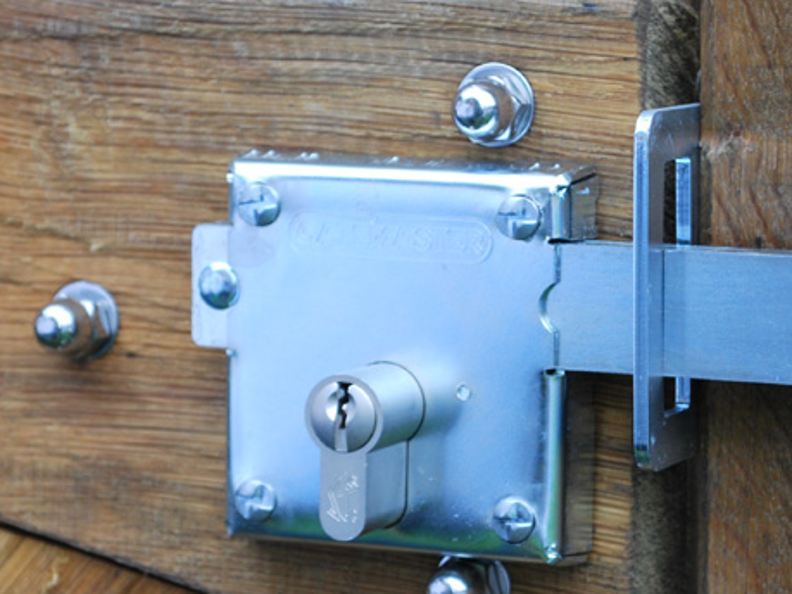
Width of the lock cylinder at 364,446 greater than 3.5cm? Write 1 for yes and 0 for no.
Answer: 0
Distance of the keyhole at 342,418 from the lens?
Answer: It's about 50cm away.
